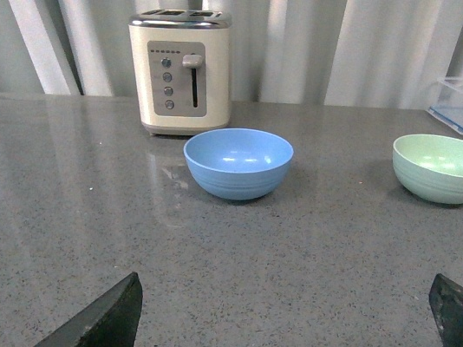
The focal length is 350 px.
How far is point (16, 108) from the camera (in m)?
0.708
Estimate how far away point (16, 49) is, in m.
0.767
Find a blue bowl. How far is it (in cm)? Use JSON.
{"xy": [238, 164], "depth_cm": 48.3}
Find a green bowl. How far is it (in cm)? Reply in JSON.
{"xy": [446, 164], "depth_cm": 48.0}
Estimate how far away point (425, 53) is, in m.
0.724
